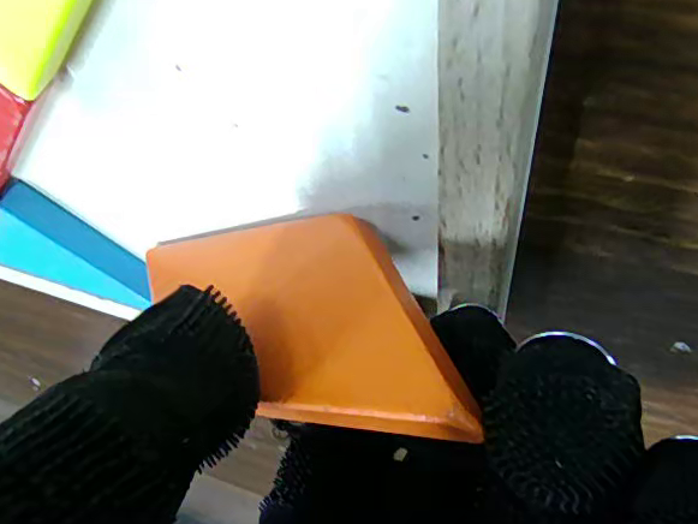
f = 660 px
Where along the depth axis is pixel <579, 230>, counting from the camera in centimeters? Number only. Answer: 10.1
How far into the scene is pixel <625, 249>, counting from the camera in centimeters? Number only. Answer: 10.0
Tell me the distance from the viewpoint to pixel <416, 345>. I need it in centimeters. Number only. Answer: 9.4
